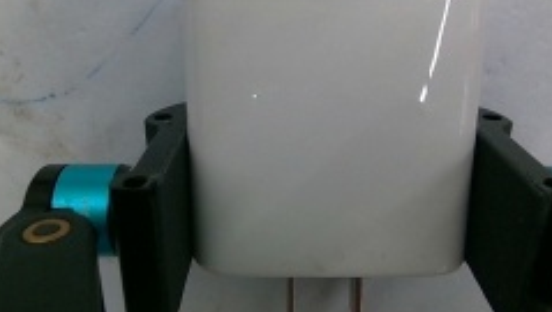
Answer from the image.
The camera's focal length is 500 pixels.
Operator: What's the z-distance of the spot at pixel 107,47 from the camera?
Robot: 10.0 cm
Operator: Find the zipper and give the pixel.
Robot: no zipper in this image
